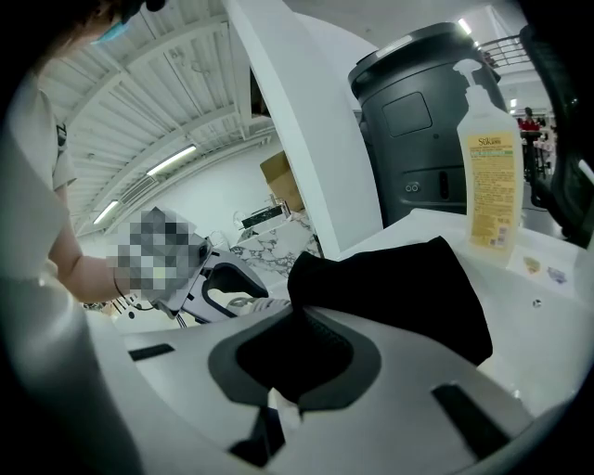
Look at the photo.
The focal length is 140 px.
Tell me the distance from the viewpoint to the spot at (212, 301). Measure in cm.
14.8cm.

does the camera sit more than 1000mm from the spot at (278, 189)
Yes.

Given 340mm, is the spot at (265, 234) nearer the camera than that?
No.

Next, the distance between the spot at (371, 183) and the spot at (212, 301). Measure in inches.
23.7in.

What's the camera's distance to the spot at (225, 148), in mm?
3061mm.

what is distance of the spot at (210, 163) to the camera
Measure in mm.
3171mm.

